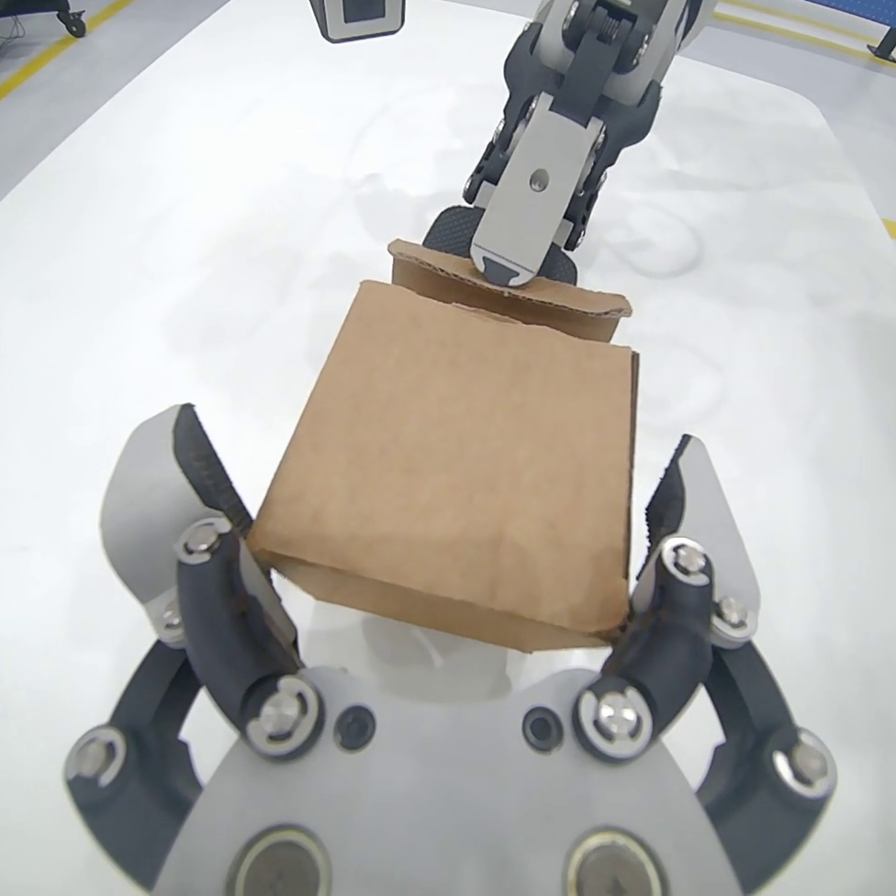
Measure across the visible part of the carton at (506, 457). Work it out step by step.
True size ≈ 8.0 cm
Edge pixels: (306, 407), (630, 488)
Size in pixels = √((630 − 306)² + (488 − 407)²) = 334 px
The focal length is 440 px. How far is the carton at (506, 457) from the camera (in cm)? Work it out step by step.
Distance from the camera = focal length × true size / size in pixels = 440 × 8.0 / 334 = 10.5 cm
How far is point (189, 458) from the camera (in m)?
0.094
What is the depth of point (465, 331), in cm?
12.4
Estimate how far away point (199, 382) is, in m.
0.194
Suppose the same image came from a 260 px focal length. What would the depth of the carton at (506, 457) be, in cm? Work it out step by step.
Distance from the camera = focal length × true size / size in pixels = 260 × 8.0 / 334 = 6.2 cm
